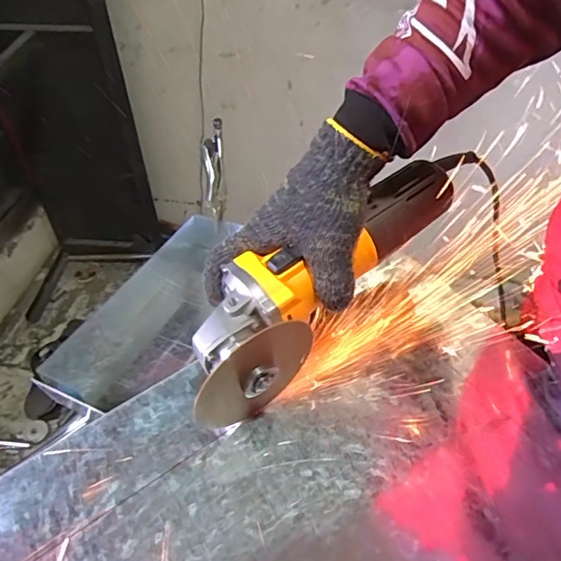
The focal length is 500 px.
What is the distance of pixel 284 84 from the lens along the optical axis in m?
1.31

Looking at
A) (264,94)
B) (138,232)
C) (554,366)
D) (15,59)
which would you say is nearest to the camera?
(554,366)

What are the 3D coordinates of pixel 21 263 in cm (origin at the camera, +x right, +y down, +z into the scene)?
(-78.4, -5.1, 152.4)

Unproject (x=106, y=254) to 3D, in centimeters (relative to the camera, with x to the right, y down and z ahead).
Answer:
(-58.2, -8.5, 168.5)

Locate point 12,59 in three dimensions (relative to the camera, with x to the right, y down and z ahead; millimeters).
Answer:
(-569, -469, 1069)

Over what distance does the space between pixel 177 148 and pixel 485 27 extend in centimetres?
126.9

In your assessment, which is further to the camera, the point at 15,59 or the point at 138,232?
the point at 138,232

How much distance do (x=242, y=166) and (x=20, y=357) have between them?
826mm

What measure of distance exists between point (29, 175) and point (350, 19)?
3.444ft

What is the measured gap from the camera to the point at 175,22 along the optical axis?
48.55 inches

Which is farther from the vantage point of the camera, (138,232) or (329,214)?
(138,232)

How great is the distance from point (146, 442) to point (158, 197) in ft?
4.48

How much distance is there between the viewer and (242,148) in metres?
1.44

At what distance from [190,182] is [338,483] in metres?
1.34

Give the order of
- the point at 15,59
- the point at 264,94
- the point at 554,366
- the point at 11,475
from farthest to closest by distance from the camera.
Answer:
the point at 264,94, the point at 15,59, the point at 554,366, the point at 11,475

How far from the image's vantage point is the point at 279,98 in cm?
134.0

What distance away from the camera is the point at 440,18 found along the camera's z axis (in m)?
0.35

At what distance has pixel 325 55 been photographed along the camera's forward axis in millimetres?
1224

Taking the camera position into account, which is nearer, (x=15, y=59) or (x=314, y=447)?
(x=314, y=447)

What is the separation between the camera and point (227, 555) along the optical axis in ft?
1.11

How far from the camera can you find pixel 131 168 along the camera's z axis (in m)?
1.46

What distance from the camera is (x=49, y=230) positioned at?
5.247 ft

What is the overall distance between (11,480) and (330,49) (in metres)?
1.14
